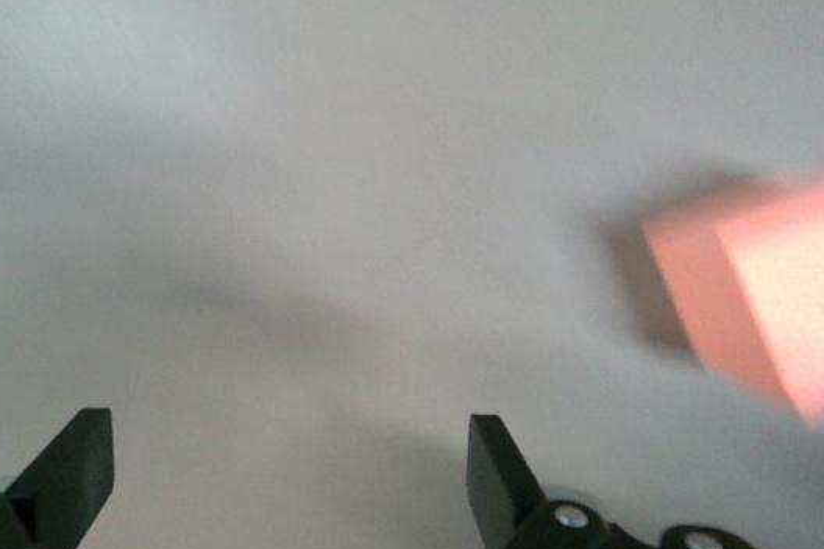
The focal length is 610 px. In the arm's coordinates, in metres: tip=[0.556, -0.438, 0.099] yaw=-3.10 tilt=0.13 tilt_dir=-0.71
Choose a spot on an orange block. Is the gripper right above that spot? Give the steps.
Orange block: pixel (746, 303)
Where the gripper would land: (329, 357)
Error right in the picture ≈ 0.141 m
Error up in the picture ≈ 0.032 m
Picture right, in the arm's axes = (cos(yaw), sin(yaw)) = (cos(-3.10), sin(-3.10)) = (-0.999, -0.042)
Picture up, in the arm's axes = (-sin(yaw), cos(yaw)) = (0.042, -0.999)
Move = error right * picture right + error up * picture up = 0.141 * (-0.999, -0.042) + 0.032 * (0.042, -0.999) = (-0.140, -0.038) m
Goal = tip + move = (0.556, -0.438) + (-0.140, -0.038) = (0.416, -0.476) m
Distance to move = sqrt((-0.140)^2 + (-0.038)^2) = 0.145 m
Lined up (within 0.02 m)? 0.145 >= 0.02, so no
